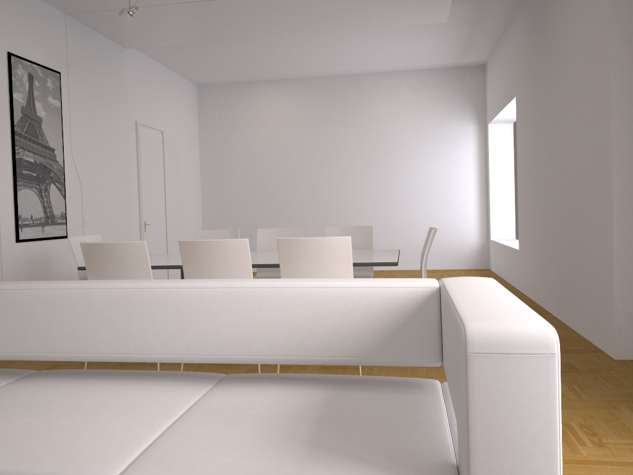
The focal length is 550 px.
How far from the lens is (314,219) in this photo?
994cm

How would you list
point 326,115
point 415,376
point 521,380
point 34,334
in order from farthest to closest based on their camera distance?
point 326,115, point 415,376, point 34,334, point 521,380

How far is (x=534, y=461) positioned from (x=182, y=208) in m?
8.81

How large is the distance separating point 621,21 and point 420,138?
19.3ft

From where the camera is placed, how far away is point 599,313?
13.4 feet

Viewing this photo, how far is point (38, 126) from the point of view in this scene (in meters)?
5.48

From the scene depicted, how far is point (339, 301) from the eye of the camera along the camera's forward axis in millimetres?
1753

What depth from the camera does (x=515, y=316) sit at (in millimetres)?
1152

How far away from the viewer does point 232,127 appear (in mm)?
10135

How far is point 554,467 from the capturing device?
3.45 ft

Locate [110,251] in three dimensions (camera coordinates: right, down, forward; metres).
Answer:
(-1.37, 0.17, 3.64)

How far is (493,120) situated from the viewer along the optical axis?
882 cm

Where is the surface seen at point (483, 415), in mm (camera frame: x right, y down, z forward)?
(325, 369, 1069)

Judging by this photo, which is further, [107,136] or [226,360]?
[107,136]

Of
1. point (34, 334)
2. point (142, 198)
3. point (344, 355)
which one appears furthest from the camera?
point (142, 198)

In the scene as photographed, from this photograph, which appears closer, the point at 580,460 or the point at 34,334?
the point at 34,334

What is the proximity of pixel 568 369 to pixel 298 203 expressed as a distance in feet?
22.4

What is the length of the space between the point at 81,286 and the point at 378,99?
8.37 m

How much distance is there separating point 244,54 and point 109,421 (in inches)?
296

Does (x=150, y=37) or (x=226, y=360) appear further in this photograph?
(x=150, y=37)

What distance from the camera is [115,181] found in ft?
22.8

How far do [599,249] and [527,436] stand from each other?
3.44 meters

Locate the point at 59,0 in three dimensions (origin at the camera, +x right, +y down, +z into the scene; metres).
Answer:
(-2.64, -2.31, 5.62)
